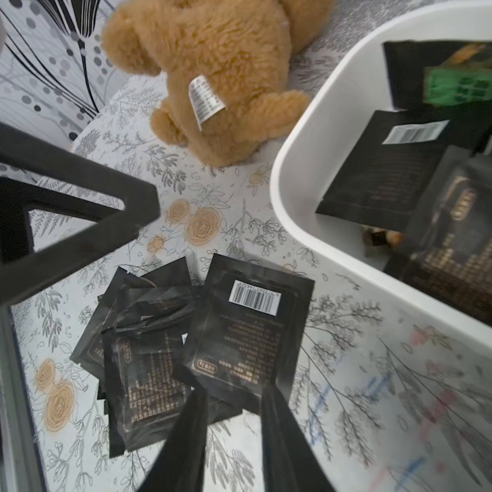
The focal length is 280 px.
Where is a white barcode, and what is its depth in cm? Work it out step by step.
Location: (255, 298)
Edges: (232, 290), (278, 305)
Size in the image = sqrt((278 - 232)**2 + (305 - 290)**2) = 48 px
Actual size ~ 3.5 cm
Distance = focal length * actual size / size in the image = 280 * 3.5 / 48 = 20.4 cm
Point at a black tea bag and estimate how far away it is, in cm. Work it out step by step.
Location: (242, 347)
Edges: (193, 317), (298, 351)
Size in the image = sqrt((298 - 193)**2 + (351 - 317)**2) = 110 px
Actual size ~ 7.7 cm
Distance = focal length * actual size / size in the image = 280 * 7.7 / 110 = 19.6 cm
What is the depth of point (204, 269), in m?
0.245
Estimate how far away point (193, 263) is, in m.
0.253
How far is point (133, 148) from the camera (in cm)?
37.6
